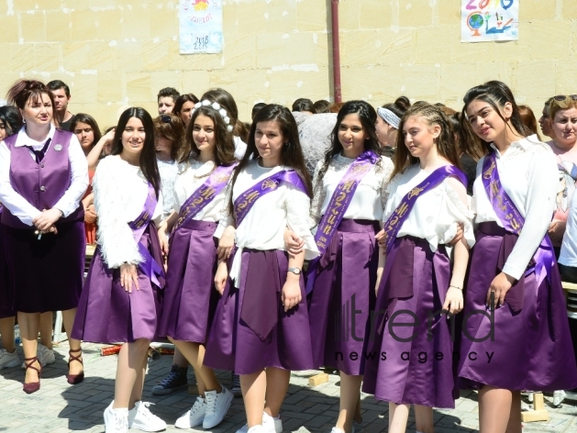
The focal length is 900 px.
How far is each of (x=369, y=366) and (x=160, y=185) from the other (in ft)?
5.13

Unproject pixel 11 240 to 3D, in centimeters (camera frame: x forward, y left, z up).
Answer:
(570, 176, -15)

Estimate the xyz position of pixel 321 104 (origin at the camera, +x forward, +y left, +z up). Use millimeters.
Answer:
(7747, -284, 968)

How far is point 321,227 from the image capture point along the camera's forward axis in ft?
15.1

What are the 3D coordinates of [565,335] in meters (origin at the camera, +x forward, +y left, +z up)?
(4.06, -1.25, -0.54)

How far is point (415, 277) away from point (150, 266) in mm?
1468

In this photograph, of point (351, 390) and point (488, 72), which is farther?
point (488, 72)

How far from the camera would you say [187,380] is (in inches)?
225

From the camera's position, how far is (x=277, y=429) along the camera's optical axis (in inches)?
185

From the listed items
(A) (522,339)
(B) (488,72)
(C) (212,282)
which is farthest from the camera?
(B) (488,72)

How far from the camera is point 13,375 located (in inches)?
235

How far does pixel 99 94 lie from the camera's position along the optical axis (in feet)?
32.9

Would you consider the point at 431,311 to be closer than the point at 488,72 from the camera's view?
Yes

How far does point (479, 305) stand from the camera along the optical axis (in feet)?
13.3

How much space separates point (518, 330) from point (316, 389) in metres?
1.87

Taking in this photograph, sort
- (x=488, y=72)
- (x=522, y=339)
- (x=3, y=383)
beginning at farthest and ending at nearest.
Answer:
(x=488, y=72) → (x=3, y=383) → (x=522, y=339)

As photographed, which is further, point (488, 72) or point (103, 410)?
point (488, 72)

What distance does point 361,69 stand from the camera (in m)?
8.74

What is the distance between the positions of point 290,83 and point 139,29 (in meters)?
1.85

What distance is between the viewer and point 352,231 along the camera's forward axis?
14.9 ft

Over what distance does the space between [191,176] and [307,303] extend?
3.18 feet

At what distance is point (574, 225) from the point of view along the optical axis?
524 cm

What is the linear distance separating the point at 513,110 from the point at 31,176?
2.96 m
